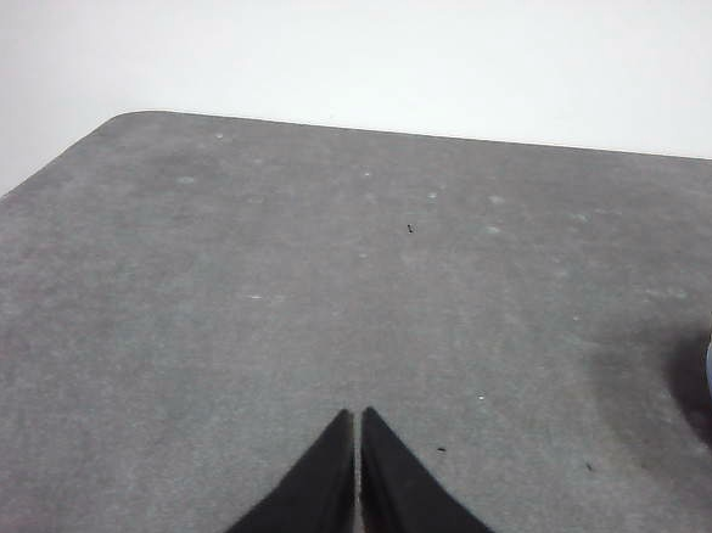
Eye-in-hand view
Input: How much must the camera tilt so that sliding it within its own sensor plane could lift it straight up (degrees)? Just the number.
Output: 30
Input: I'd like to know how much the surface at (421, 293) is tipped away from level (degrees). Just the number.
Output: 0
